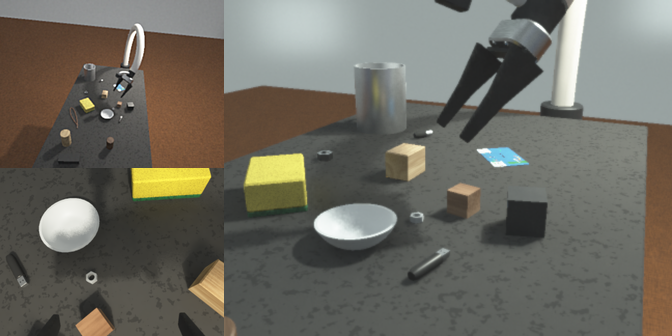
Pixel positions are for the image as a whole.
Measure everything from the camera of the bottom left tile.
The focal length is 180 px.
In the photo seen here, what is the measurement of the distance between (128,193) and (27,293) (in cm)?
19.6

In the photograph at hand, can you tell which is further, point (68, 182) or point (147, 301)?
point (68, 182)

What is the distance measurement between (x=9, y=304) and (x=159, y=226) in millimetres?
216

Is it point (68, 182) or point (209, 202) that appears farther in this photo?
point (68, 182)

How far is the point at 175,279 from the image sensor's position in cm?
21.1

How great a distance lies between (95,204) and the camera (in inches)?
10.28

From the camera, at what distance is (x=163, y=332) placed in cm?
19.2

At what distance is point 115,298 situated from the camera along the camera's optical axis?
210 millimetres

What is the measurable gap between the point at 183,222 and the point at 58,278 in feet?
0.59

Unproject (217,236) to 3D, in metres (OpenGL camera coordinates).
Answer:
(0.137, 0.020, -0.225)

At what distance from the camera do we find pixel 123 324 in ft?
0.65

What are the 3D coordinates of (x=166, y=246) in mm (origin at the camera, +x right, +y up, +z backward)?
(71, 8, -227)

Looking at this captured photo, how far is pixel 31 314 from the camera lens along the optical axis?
213 millimetres

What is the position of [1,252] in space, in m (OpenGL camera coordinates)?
(-0.154, -0.001, -0.247)

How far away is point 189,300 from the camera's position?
7.92 inches

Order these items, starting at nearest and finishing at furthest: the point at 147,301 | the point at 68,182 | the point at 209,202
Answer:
1. the point at 147,301
2. the point at 209,202
3. the point at 68,182

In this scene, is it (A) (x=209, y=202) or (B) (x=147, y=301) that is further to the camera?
(A) (x=209, y=202)

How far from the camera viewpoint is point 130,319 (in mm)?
200

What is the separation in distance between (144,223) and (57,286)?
0.463 feet

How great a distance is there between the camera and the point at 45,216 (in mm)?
236

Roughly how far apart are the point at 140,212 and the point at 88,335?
0.558 feet

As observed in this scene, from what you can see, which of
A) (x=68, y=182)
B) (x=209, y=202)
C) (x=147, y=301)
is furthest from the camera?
(x=68, y=182)

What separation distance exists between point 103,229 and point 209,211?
0.15 m
